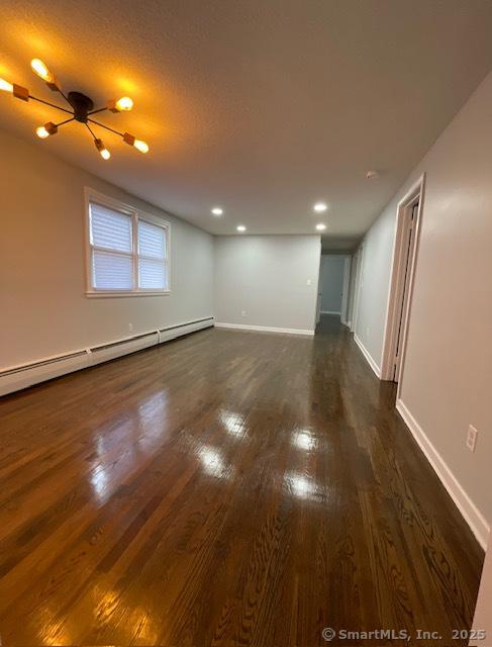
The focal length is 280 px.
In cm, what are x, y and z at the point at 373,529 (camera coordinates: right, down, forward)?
(64, 103, 139)

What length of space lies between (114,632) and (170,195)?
4459mm

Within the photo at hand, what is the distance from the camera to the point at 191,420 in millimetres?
2430

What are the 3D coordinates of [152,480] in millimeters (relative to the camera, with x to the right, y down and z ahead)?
(-569, 952, 1681)

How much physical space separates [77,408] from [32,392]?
720 millimetres

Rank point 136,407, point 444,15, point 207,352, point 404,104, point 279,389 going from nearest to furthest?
1. point 444,15
2. point 404,104
3. point 136,407
4. point 279,389
5. point 207,352

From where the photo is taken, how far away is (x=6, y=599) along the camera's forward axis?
1.02 metres

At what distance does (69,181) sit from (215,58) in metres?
2.51

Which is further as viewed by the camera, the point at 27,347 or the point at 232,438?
the point at 27,347

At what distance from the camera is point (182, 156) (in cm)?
287

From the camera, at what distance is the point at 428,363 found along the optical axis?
7.07 feet

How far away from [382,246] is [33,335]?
4797 mm

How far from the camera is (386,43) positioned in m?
1.47

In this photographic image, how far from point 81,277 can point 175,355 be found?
1.76m

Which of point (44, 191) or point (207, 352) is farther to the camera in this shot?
point (207, 352)

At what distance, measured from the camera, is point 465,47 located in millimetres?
1461

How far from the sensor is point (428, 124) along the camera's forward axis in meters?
2.15

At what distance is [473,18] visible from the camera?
1.30 meters

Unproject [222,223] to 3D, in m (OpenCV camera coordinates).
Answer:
(-0.49, -2.10, 5.86)

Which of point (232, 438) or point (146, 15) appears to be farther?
point (232, 438)

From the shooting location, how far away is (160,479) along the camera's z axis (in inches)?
66.6

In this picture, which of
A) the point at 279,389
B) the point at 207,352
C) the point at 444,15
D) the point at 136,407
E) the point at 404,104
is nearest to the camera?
the point at 444,15

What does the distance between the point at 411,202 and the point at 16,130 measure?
4.06 metres
